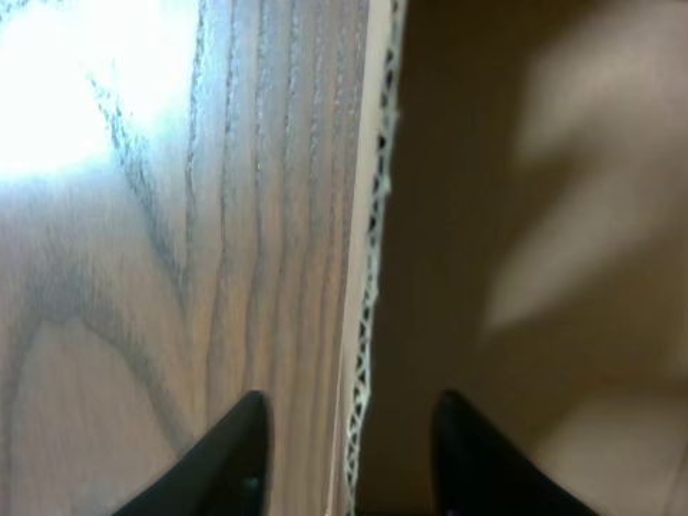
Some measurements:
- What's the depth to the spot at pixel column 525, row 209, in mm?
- The camera is 144 millimetres from the spot at pixel column 525, row 209.
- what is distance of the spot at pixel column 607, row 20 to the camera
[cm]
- 12.8 centimetres or so.
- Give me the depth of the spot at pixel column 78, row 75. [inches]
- Its depth is about 5.3 inches.
